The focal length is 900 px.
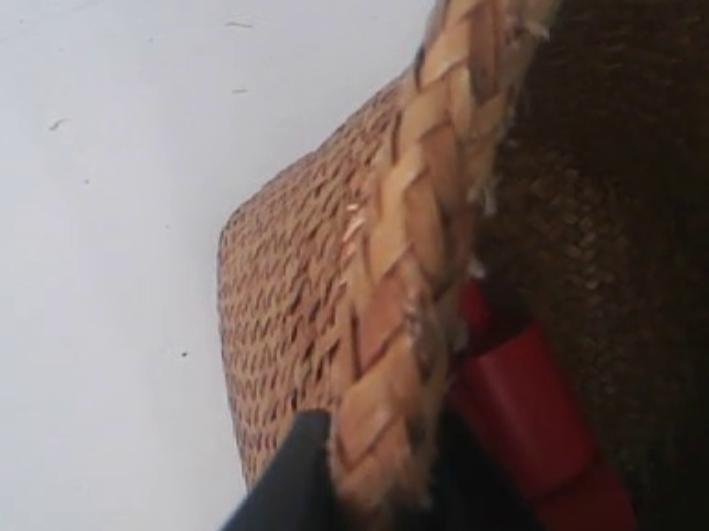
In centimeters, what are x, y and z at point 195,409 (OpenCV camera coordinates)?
(-5.5, 4.9, 31.3)

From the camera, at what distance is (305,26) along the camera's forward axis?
348 millimetres

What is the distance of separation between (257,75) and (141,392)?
4.87 inches

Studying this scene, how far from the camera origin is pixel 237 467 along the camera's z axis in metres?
0.31

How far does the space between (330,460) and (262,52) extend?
268mm

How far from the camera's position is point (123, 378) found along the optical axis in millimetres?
307

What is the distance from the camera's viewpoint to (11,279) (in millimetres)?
301

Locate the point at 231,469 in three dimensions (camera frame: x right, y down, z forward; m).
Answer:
(-0.042, 0.070, 0.313)

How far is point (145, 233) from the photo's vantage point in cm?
31.8

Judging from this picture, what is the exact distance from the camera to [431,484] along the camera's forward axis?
97 millimetres

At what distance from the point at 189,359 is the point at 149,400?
0.062 ft

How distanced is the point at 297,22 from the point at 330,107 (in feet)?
0.12

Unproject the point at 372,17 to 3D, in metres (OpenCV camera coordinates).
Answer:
(0.007, -0.099, 0.355)

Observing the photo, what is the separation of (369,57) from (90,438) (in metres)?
0.17

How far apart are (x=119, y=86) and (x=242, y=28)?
0.05 metres

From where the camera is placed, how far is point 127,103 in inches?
12.71

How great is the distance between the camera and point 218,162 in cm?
32.9

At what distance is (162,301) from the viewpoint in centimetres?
31.6
